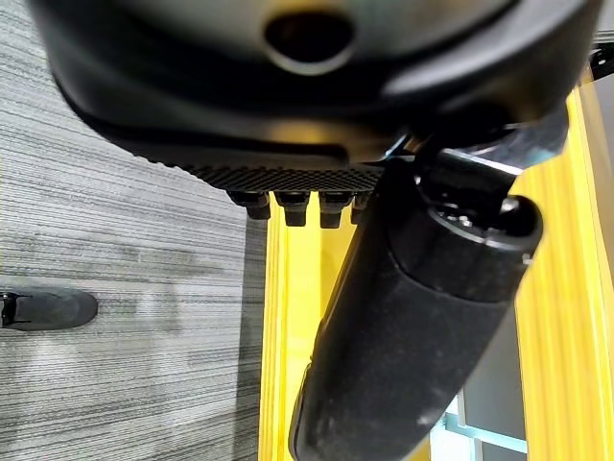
depth at pixel (x=108, y=87) (centimeters)	4.9
pixel (x=114, y=184) z-depth (centimeters)	53.7
pixel (x=592, y=397) observed depth (centimeters)	19.8
pixel (x=143, y=273) minus pixel (x=439, y=413) depth (centimeters)	47.6
depth to pixel (x=433, y=405) (centimeters)	6.9
pixel (x=297, y=176) distance to camera (centimeters)	7.8
pixel (x=114, y=184)–pixel (x=433, y=405) distance (centimeters)	63.7
